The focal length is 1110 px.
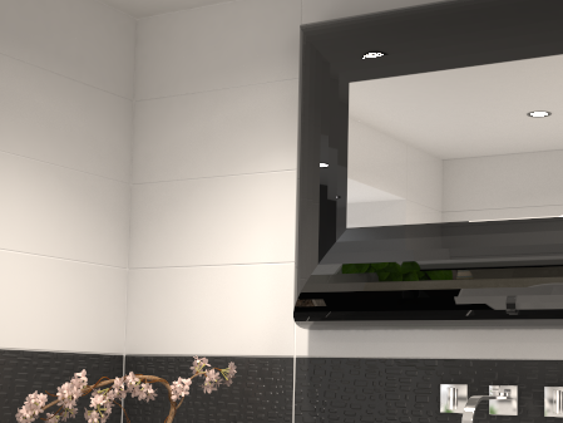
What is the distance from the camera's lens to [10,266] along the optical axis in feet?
10.4

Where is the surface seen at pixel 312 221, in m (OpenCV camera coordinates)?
(0.09, 0.03, 3.02)

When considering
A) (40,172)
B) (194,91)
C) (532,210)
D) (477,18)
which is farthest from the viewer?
(194,91)

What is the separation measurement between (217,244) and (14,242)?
0.63 metres

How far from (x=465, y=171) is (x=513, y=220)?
0.58 ft

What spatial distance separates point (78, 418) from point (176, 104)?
1.05 m

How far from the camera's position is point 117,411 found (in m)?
3.54

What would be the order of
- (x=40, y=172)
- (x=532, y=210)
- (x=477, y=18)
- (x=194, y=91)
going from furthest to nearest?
(x=194, y=91), (x=40, y=172), (x=477, y=18), (x=532, y=210)

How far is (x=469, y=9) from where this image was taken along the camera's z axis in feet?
9.52

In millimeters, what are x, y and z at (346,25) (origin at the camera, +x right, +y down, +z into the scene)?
(180, -510, 3098)

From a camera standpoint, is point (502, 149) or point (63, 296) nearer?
point (502, 149)

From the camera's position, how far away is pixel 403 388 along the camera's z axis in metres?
3.07

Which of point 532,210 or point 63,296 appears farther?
point 63,296

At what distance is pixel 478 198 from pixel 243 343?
96 centimetres

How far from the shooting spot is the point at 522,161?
8.91 feet

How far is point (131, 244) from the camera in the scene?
3647 millimetres

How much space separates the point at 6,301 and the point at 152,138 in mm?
790

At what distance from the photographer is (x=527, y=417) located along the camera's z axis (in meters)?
2.88

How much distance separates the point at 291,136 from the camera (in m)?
3.38

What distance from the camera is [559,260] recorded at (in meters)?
2.65

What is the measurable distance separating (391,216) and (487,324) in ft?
1.24

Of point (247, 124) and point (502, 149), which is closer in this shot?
point (502, 149)

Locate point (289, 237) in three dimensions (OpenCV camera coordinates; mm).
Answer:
(23, 80, 3337)
